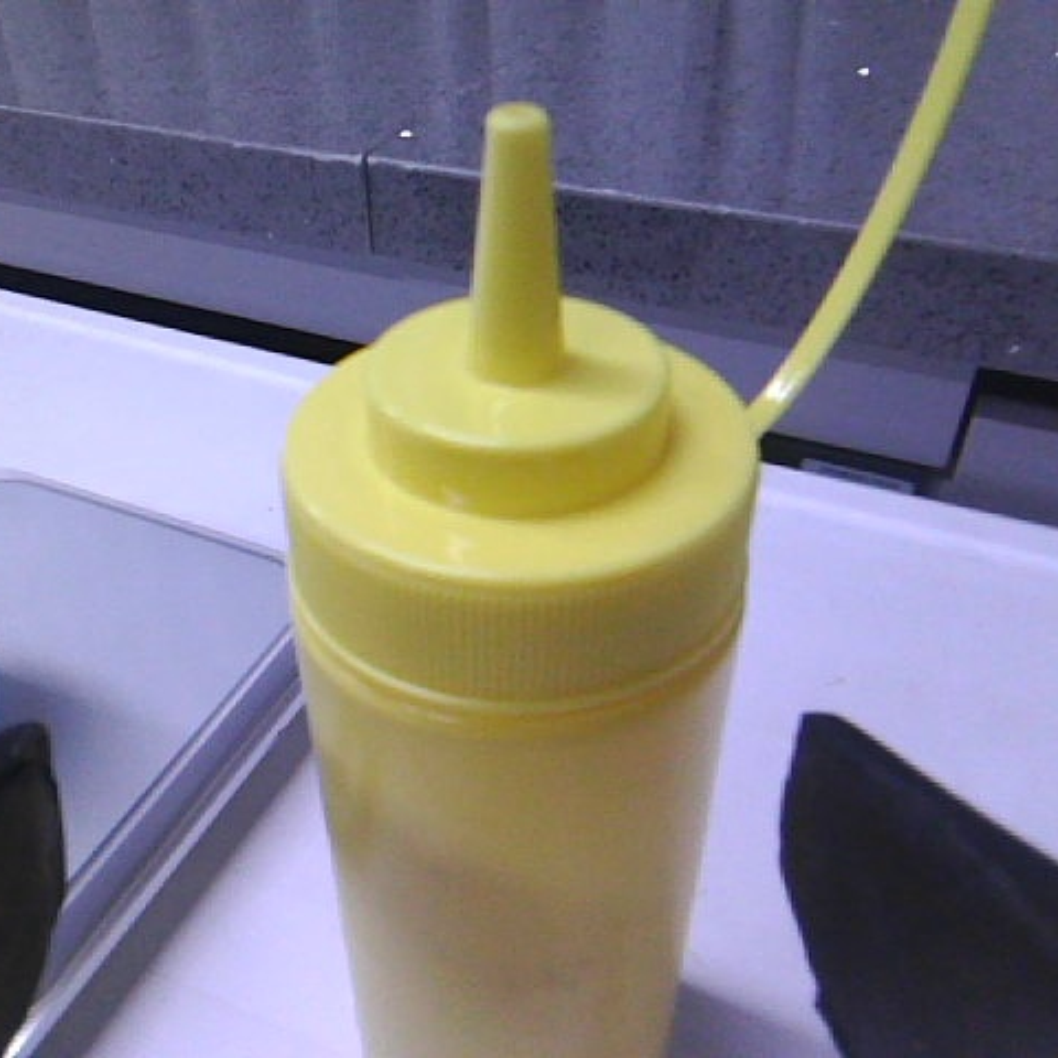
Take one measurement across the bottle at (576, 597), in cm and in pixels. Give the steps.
Real size ≈ 6.0 cm
Opposite edges: (290, 558), (742, 621)
Size in the image = √((742 − 290)² + (621 − 558)²) = 456 px
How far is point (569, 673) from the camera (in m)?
0.13
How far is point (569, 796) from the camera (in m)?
0.14
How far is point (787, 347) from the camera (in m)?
0.39
